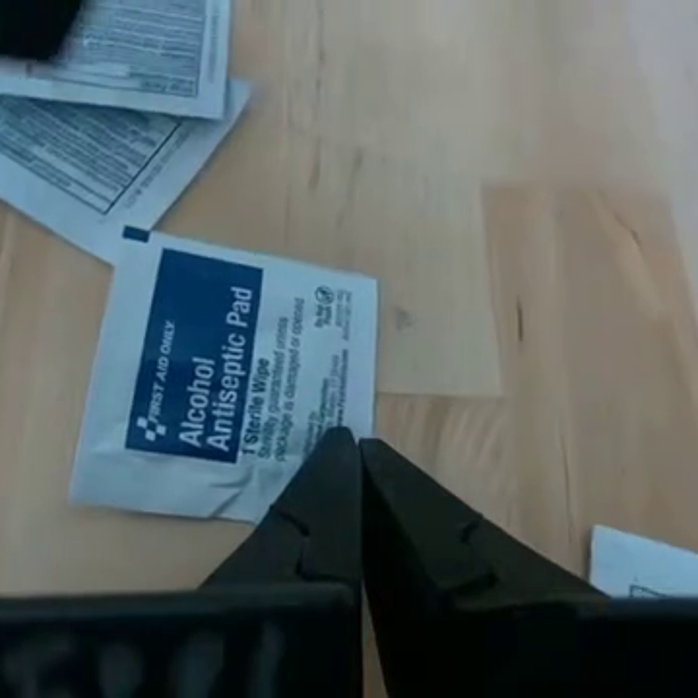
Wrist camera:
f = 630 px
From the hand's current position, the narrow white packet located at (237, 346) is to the left.
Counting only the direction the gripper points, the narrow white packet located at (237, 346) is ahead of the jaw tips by 2 cm.
